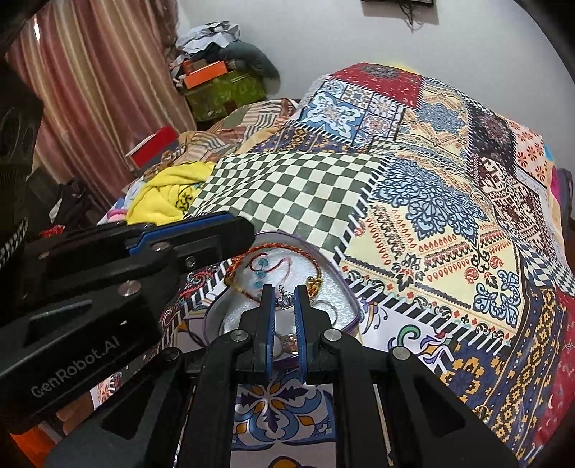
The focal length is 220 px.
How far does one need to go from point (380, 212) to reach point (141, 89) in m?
1.879

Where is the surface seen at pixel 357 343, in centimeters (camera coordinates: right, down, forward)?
(2.8, 3.9, 7.2)

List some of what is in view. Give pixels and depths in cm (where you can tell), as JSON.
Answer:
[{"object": "braided orange-red cord bracelet", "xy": [276, 247]}, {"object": "thin red bracelet", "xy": [273, 268]}, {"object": "patchwork-print bedspread", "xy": [449, 223], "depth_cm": 15.0}, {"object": "shallow purple-rimmed clear tray", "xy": [350, 293]}, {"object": "gold clasp", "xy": [313, 283], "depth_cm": 15.3}, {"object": "small silver charm", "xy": [283, 298], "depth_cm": 14.9}]

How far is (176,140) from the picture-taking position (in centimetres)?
100.6

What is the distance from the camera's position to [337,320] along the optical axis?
0.127m

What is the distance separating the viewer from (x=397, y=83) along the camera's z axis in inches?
16.58

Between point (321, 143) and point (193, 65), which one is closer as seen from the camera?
point (321, 143)

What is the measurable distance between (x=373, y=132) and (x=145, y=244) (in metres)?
0.482

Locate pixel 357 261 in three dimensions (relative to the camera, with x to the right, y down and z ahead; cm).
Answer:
(6.3, 1.9, 17.2)

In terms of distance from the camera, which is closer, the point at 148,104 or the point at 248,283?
the point at 248,283

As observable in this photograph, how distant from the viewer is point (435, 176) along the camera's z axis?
218 mm

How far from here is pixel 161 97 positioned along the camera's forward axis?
1280 millimetres

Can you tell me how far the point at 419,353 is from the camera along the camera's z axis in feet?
0.387

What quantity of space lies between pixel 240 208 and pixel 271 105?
863 mm

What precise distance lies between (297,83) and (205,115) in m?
0.726

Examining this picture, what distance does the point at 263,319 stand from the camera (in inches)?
3.52

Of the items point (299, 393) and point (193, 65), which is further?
point (193, 65)

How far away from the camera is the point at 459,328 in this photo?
4.26 inches
